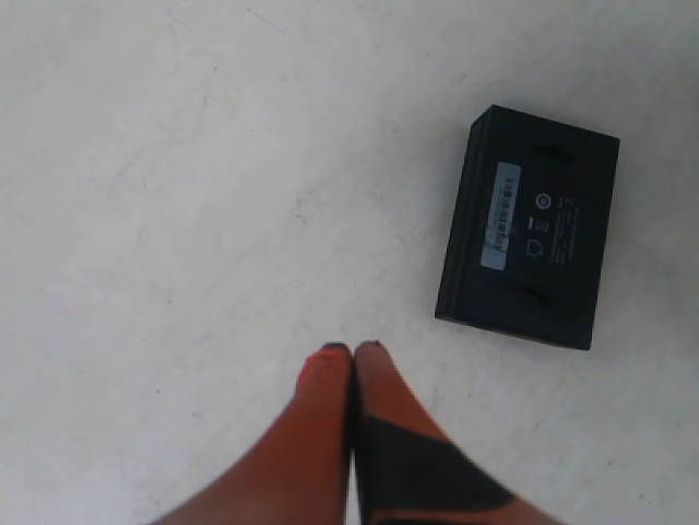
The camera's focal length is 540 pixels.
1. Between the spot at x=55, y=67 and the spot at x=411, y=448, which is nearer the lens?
the spot at x=411, y=448
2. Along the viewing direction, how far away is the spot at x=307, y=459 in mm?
~72 millimetres
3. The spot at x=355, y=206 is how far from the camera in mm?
~213 millimetres
